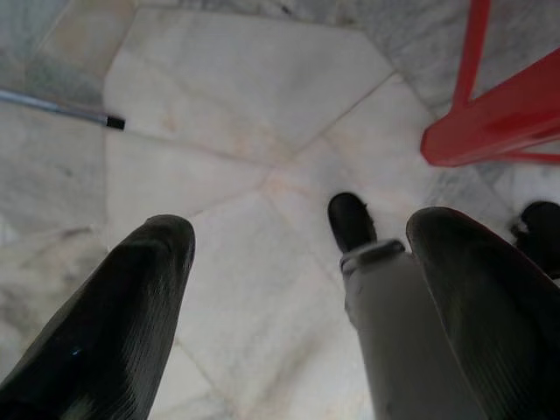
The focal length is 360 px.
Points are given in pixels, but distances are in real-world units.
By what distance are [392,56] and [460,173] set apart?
0.764ft

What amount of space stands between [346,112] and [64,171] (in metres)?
0.551

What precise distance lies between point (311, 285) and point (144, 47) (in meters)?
0.531

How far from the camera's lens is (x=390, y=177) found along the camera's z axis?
619mm

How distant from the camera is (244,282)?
2.169 ft

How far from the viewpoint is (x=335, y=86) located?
615mm

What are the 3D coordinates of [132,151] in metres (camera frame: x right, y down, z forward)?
(-0.284, -0.113, 0.664)

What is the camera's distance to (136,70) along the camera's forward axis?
2.124 ft

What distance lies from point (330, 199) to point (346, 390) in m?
0.356

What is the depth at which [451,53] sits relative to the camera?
0.589 m

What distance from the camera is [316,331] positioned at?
2.139 ft

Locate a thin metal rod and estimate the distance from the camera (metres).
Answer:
[52,105], 0.584 metres

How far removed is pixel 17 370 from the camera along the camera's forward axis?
2.39 inches

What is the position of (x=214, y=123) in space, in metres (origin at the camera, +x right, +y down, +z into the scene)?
(-0.124, -0.160, 0.641)

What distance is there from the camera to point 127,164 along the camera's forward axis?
2.189 feet

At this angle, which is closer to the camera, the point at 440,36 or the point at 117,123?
the point at 440,36

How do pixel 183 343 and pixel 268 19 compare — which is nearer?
pixel 268 19
